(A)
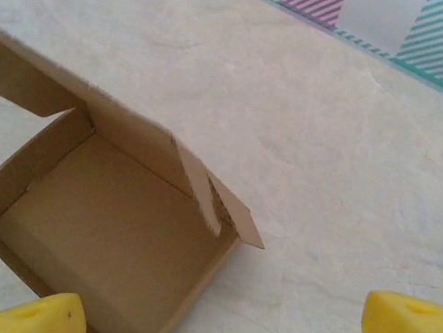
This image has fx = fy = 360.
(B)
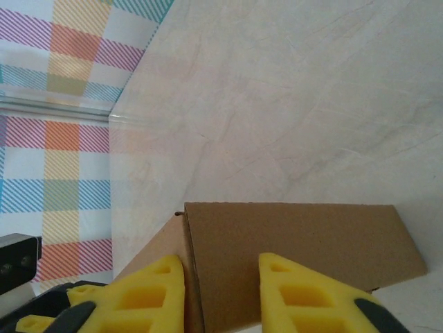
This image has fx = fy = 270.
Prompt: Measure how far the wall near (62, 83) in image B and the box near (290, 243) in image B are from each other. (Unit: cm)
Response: Around 76.0 cm, point to point.

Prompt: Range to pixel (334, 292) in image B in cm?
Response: About 6.6 cm.

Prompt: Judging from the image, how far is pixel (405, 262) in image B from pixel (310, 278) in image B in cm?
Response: I get 10.0 cm.

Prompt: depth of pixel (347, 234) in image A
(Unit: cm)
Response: It's 32.5 cm away.

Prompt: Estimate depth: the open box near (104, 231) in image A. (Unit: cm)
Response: The depth is 32.1 cm.

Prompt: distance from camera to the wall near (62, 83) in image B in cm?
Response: About 68.6 cm.

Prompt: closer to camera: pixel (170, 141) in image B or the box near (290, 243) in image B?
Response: The box near (290, 243) in image B is nearer.

